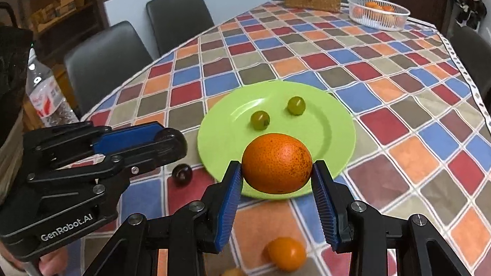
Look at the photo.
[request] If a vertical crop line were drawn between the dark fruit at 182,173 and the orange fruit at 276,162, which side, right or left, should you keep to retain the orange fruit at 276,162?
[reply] right
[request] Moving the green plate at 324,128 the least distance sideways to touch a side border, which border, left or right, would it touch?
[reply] right
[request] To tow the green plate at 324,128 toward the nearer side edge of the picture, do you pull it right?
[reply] yes
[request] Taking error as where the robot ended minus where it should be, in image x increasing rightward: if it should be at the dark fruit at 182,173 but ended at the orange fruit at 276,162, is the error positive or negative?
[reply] positive
